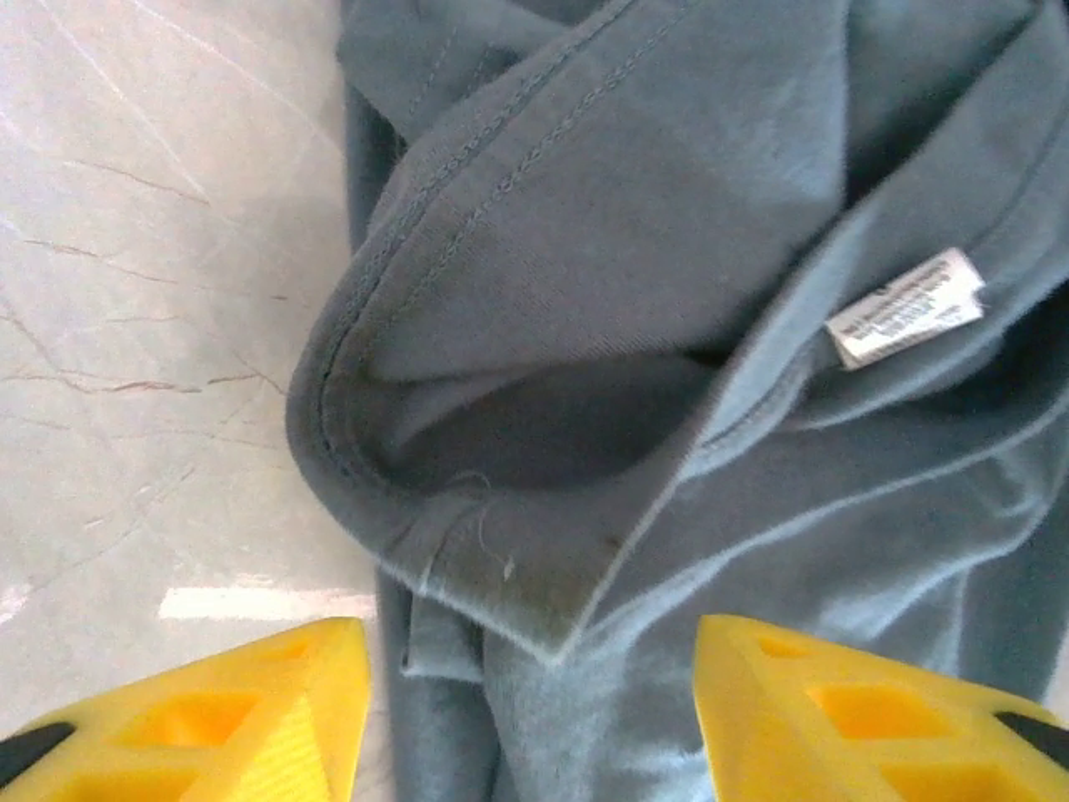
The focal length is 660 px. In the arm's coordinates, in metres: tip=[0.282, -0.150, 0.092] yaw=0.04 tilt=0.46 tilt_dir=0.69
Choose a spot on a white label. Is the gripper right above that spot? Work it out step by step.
White label: pixel (902, 308)
Where the gripper would land: (523, 641)
Offset right in the picture ≈ 0.083 m
Offset up in the picture ≈ 0.046 m
Picture right, in the arm's axes = (cos(yaw), sin(yaw)) = (cos(0.04), sin(0.04)) = (0.999, 0.040)
Picture up, in the arm's axes = (-sin(yaw), cos(yaw)) = (-0.040, 0.999)
Move = offset right × picture right + offset up × picture up = 0.083 × (0.999, 0.040) + 0.046 × (-0.040, 0.999) = (0.081, 0.049) m
New position = tip + move = (0.282, -0.150) + (0.081, 0.049) = (0.363, -0.101) m
Length of the move = √(0.081² + 0.049²) = 0.095 m
Lined up (within 0.02 m)? 0.095 ≥ 0.02, so no
